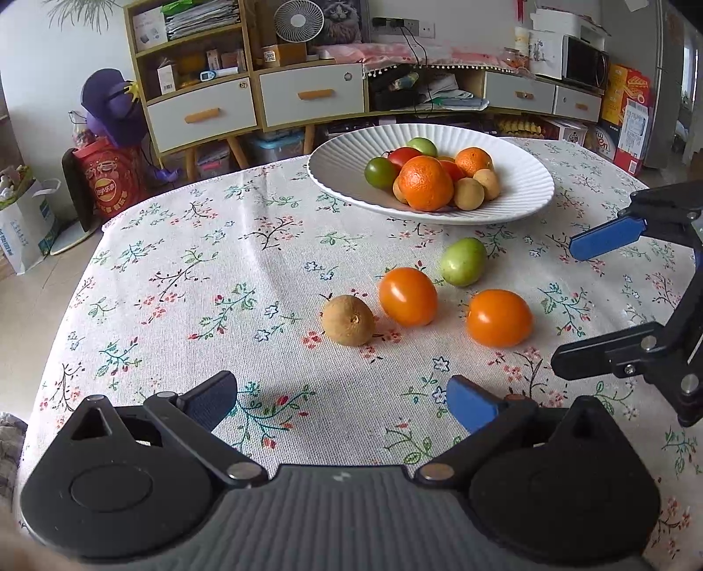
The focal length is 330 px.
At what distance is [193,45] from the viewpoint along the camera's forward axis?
80.2cm

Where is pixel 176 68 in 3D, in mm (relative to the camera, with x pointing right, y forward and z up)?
(-570, 812, 803)

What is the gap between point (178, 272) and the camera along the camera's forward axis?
0.227 m

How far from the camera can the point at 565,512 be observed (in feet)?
0.121

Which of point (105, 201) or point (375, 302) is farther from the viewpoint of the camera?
point (105, 201)

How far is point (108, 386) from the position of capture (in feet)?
0.515

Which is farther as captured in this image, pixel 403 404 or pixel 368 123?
pixel 368 123

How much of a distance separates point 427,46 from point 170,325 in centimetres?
132.0

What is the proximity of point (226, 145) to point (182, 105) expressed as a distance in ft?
0.787

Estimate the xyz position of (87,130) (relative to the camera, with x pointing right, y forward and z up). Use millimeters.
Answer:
(-936, 803, 627)

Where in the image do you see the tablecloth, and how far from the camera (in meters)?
(175, 263), 0.236 meters

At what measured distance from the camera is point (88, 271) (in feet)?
0.805

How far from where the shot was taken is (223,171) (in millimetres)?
1085

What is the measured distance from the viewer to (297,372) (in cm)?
16.1

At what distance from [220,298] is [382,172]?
0.517 feet

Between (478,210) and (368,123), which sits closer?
(478,210)

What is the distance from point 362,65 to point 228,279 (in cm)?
105.9

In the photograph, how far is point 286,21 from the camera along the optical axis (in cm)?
82.2
